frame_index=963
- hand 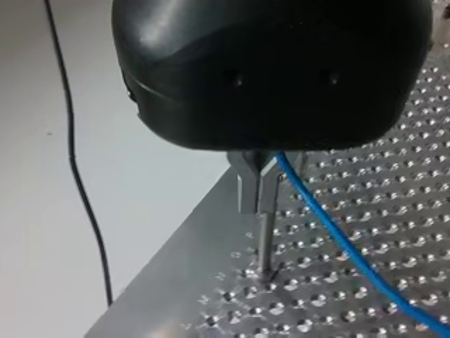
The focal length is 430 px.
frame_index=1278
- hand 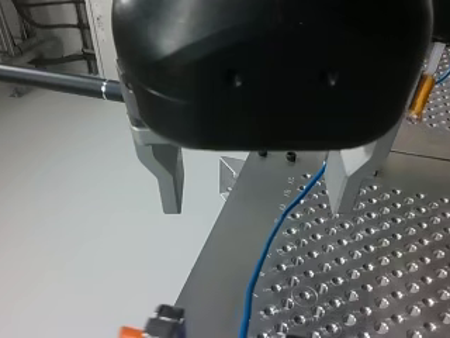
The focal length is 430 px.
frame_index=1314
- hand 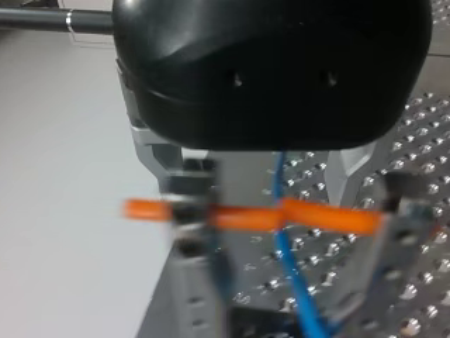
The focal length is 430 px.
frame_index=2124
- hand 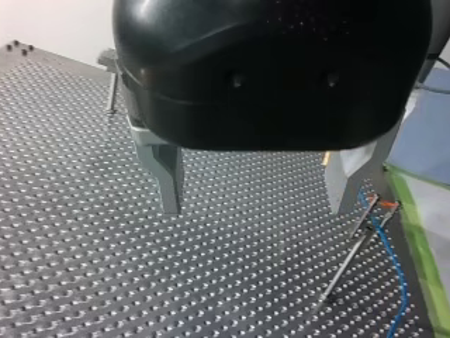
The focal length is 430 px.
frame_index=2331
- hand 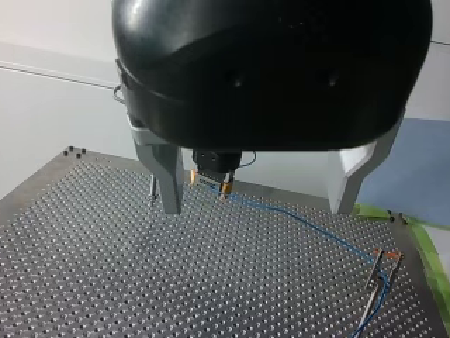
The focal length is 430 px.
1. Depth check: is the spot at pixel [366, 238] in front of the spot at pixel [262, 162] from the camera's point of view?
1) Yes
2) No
1
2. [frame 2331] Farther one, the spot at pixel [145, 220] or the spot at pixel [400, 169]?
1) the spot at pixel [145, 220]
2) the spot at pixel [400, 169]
2
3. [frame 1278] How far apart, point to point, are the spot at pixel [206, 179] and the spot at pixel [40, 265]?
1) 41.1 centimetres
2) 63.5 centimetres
2
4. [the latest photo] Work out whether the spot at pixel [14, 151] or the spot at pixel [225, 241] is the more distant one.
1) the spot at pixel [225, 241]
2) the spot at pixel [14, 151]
2
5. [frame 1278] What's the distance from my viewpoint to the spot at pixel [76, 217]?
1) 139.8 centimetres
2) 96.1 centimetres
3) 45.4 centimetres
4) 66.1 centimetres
1
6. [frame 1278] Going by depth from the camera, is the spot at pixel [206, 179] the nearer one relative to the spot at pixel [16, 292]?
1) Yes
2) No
2
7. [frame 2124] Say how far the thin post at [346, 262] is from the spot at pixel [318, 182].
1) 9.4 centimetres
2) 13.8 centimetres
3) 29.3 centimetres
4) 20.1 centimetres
3
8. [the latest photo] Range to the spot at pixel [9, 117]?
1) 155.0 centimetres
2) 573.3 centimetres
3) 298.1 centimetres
1
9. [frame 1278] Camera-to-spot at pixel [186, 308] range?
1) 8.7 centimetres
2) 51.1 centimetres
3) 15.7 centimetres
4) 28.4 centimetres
4
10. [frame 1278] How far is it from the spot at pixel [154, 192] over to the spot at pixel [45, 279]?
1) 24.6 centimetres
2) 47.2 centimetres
2
